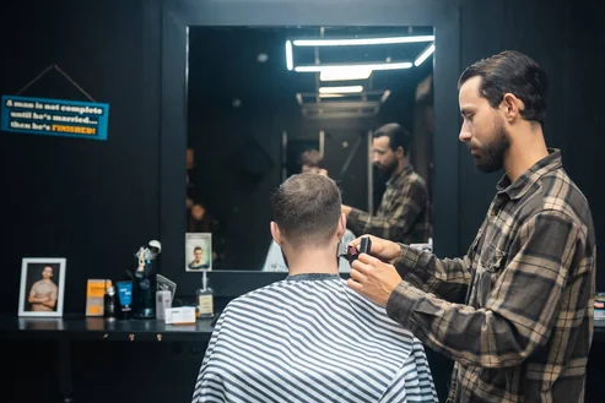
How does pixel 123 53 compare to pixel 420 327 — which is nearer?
pixel 420 327

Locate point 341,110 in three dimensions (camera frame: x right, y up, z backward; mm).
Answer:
(159, 367, -2822)

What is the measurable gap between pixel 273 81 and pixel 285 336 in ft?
4.82

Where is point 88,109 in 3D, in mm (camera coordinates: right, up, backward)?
(-880, 379, -2884)

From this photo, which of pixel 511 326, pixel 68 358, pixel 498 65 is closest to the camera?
pixel 511 326

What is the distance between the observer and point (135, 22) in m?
2.89

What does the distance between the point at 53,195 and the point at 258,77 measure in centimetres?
98

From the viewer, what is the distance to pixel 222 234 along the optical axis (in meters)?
2.87

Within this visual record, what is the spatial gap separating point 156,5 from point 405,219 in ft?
4.42

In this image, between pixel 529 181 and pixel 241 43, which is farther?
pixel 241 43

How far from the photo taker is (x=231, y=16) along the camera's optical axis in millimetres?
2839

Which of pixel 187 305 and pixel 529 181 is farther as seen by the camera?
pixel 187 305

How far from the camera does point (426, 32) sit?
9.32 feet

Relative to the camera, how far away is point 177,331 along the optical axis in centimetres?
248

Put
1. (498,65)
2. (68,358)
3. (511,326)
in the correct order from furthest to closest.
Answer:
(68,358)
(498,65)
(511,326)

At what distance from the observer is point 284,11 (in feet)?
9.31

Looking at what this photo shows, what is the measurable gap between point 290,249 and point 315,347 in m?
0.29

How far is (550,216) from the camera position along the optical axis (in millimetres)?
1552

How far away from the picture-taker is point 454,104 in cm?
282

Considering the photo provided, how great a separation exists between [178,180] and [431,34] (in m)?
1.19

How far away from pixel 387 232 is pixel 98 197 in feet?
3.93

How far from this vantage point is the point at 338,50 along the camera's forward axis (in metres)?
2.84

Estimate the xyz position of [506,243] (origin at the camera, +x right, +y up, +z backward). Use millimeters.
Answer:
(488, -100, -1677)
